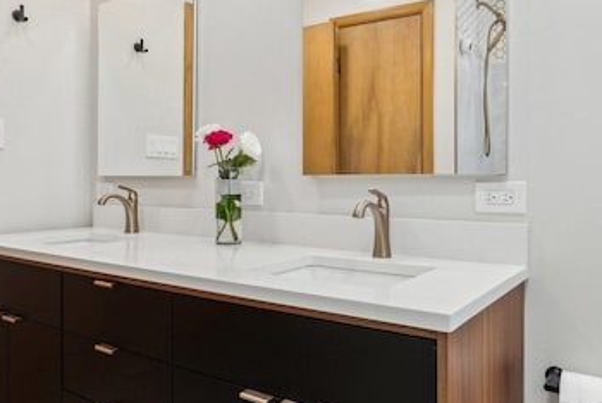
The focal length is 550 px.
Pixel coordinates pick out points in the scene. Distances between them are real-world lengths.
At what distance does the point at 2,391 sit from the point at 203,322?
1.05 m

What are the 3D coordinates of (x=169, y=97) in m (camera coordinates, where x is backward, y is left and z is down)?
(-2.15, 0.52, -0.41)

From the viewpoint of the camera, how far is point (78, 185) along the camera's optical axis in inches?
96.7

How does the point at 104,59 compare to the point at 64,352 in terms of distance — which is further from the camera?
the point at 104,59

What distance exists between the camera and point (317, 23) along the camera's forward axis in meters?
1.73

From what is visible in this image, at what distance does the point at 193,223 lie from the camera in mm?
2098

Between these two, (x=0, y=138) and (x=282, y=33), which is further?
(x=0, y=138)

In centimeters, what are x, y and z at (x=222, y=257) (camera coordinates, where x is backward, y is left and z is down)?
(-154, 22, 16)

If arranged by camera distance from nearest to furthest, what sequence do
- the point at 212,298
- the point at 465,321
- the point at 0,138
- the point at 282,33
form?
1. the point at 465,321
2. the point at 212,298
3. the point at 282,33
4. the point at 0,138

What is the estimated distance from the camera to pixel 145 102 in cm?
223

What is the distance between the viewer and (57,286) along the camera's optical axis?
162cm

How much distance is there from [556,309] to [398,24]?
0.88 meters

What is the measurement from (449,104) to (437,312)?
0.76 metres

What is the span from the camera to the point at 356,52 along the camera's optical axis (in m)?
1.64

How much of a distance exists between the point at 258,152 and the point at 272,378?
833 millimetres

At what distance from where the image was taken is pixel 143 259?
4.91 ft

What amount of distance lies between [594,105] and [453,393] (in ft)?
2.56

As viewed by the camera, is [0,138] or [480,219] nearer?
[480,219]

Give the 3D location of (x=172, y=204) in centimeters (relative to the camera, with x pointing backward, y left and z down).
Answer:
(-218, 51, 1)

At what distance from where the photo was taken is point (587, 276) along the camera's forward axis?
4.24 feet

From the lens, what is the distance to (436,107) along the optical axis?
1511 mm

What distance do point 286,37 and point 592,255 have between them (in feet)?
3.72

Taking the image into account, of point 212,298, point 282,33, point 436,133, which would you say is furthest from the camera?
point 282,33
